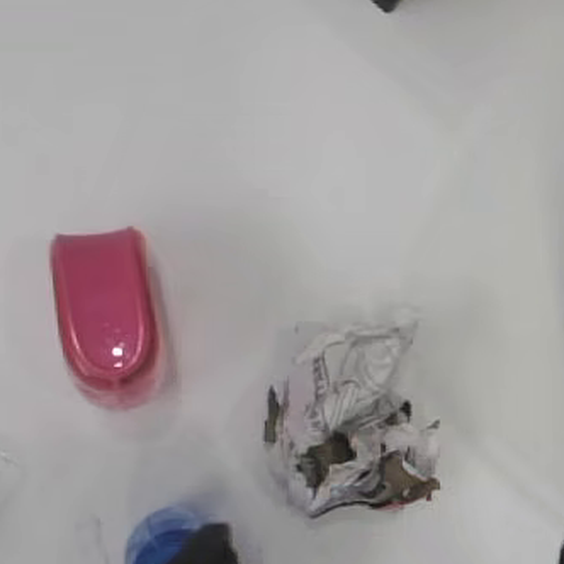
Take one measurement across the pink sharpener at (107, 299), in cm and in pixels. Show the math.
True size: about 3.7 cm
Endpoints: (98, 234), (124, 409)
Size in the image = sqrt((124 - 98)^2 + (409 - 234)^2) = 177 px
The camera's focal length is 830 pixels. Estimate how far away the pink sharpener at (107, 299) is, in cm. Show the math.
Distance = focal length * true size / size in the image = 830 * 3.7 / 177 = 17.4 cm
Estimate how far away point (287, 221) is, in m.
0.22
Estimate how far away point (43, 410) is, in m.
0.20
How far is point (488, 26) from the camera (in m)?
0.23
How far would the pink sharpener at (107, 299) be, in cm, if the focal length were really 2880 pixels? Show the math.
Distance = focal length * true size / size in the image = 2880 * 3.7 / 177 = 60.2 cm
